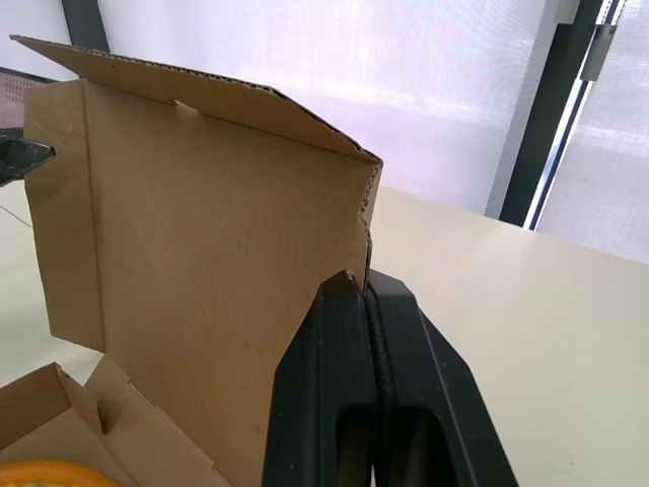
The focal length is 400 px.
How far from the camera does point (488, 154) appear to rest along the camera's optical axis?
65.5 cm

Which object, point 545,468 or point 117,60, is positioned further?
point 545,468

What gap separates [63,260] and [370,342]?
0.226 m

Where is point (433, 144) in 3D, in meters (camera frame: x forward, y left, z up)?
(0.701, -0.188, 0.176)

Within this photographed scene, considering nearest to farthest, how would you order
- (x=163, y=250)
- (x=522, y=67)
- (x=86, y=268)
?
(x=163, y=250) → (x=86, y=268) → (x=522, y=67)

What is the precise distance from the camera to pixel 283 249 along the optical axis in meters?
0.130

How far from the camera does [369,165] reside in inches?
4.08

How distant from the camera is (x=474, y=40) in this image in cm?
58.4

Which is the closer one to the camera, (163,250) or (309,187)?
(309,187)

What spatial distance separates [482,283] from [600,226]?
0.353 meters

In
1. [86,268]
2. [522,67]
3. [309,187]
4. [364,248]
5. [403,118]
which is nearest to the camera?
[364,248]

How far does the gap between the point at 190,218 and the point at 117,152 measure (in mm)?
65

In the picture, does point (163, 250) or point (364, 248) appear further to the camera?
point (163, 250)

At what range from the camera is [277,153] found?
0.125 m

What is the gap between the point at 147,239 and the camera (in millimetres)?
187

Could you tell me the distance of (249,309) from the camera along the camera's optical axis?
146 millimetres

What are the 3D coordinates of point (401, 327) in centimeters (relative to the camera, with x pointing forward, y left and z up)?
(7.0, -1.3, -1.4)

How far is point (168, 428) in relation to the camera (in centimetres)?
22.4

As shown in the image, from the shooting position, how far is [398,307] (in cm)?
7.4

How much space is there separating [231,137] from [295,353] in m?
0.094

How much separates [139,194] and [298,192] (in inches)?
3.97

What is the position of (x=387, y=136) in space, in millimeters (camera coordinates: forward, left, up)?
(741, -113, 201)

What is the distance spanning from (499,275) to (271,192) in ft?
1.174
